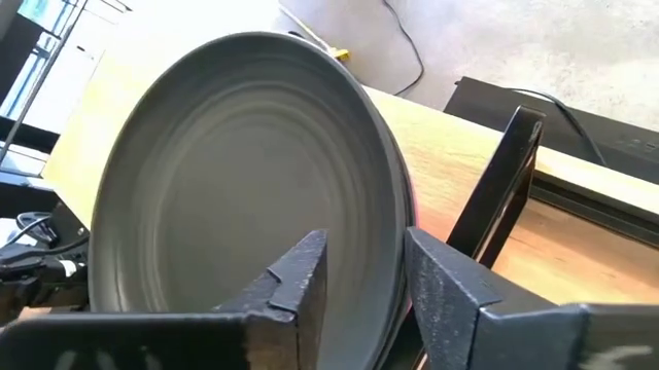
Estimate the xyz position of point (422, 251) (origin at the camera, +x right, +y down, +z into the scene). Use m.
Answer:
(0.023, 0.017, 0.086)

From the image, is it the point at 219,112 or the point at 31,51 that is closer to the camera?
the point at 219,112

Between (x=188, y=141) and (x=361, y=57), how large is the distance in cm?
130.0

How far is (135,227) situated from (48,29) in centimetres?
64.8

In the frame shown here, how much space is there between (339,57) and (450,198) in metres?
1.209

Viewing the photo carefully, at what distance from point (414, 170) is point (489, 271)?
0.258m

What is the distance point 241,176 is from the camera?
7.11 inches

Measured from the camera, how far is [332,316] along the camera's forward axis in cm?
13.6

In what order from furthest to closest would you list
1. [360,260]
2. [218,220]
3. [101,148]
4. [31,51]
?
[31,51]
[101,148]
[218,220]
[360,260]

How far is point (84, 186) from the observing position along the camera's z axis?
30.8 centimetres

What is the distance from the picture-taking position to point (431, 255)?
0.083 m

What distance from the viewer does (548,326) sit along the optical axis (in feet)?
0.146

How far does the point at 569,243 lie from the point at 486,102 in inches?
18.06

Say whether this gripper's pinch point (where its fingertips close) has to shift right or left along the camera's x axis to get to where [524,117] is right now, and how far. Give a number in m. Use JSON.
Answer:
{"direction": "right", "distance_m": 0.062}

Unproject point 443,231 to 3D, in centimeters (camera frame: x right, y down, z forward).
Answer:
(9.8, 4.2, 30.3)

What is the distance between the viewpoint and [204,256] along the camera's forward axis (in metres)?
0.185

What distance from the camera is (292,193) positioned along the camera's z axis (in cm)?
16.3

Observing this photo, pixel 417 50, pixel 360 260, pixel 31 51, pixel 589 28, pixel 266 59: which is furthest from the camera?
pixel 417 50

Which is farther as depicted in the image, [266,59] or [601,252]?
[601,252]

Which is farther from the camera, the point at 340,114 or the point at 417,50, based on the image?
the point at 417,50

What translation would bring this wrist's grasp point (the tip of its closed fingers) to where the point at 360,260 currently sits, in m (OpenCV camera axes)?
(0.000, 0.012, 0.026)

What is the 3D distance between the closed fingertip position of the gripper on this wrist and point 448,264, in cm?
3.5

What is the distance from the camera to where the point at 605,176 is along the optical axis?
0.251 metres

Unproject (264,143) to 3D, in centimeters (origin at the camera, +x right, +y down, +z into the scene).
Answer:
(-3.7, -2.2, 17.5)

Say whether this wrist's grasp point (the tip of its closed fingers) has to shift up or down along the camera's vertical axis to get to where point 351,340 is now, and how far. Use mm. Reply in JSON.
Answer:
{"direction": "down", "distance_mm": 41}

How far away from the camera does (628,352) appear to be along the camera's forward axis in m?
0.036

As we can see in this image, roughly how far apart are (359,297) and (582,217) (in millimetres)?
225
